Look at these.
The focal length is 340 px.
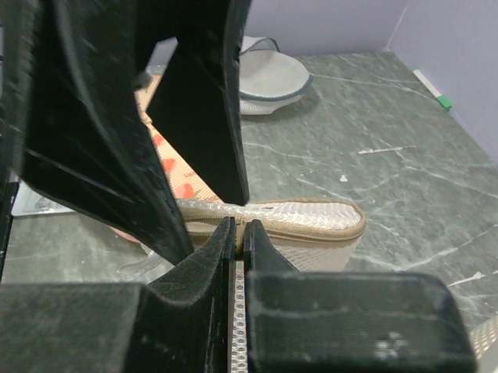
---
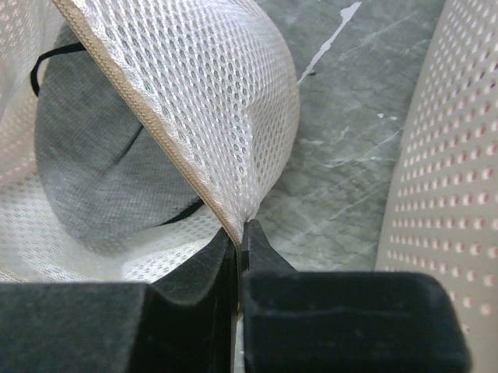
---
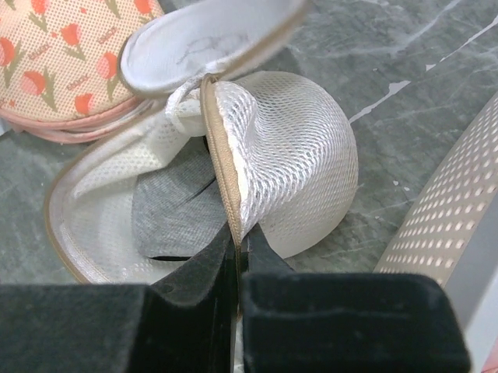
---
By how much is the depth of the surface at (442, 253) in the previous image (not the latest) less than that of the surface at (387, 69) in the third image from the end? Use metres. 0.538
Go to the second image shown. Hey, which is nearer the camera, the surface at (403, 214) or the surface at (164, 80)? surface at (164, 80)
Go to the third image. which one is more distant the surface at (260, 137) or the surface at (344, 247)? surface at (344, 247)
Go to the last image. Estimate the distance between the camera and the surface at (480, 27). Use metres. 0.313
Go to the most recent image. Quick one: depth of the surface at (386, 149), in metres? 0.304
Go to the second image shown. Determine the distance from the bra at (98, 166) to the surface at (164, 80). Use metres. 0.101
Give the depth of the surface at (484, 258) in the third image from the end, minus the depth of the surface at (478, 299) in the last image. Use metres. 0.321
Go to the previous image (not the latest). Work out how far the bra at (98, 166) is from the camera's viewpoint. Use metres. 0.192
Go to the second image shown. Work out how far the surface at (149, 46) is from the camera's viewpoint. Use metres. 0.109
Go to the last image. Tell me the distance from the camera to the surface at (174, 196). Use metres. 0.236
